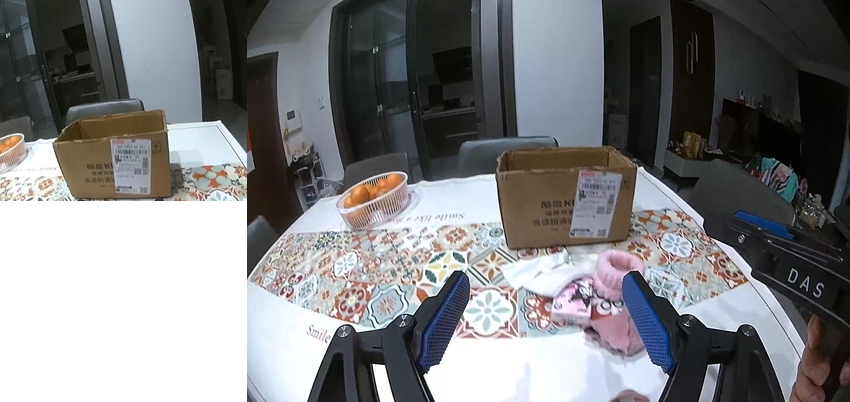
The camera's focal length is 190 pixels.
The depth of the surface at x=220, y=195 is 334 mm.
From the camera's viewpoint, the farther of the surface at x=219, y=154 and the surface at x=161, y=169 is the surface at x=219, y=154.
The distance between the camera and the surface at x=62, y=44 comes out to 3647 mm.
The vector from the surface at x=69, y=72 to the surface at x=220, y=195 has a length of 3899 mm.
